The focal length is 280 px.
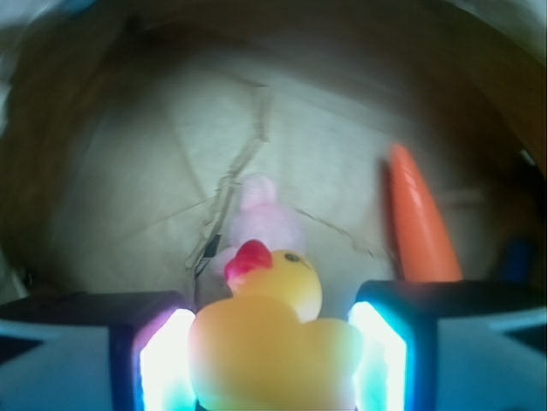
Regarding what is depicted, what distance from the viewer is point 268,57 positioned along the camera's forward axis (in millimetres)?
163

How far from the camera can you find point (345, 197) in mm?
166

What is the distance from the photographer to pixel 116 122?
16.3 cm

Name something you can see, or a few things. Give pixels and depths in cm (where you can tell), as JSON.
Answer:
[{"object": "yellow duck", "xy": [266, 343]}, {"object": "orange carrot", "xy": [419, 223], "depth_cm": 14.4}, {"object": "pink plush", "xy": [261, 215], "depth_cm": 13.5}]

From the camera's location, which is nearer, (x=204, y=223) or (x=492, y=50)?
(x=492, y=50)

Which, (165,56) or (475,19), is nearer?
(475,19)

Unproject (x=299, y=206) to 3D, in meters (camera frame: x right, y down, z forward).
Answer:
(0.023, -0.002, 0.165)

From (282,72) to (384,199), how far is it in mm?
96

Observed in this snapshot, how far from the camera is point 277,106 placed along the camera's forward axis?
0.166 meters

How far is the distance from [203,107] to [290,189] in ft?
0.230

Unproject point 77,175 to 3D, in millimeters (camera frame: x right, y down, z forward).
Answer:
(-108, -20, 161)

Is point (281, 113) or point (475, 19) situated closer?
point (475, 19)

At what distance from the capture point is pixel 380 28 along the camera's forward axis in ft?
0.443

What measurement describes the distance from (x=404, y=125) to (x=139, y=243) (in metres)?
0.171

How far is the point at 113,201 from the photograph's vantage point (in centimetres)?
16.2

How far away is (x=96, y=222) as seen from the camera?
161mm

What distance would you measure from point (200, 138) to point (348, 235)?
0.104m

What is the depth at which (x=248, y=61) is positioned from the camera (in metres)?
0.164
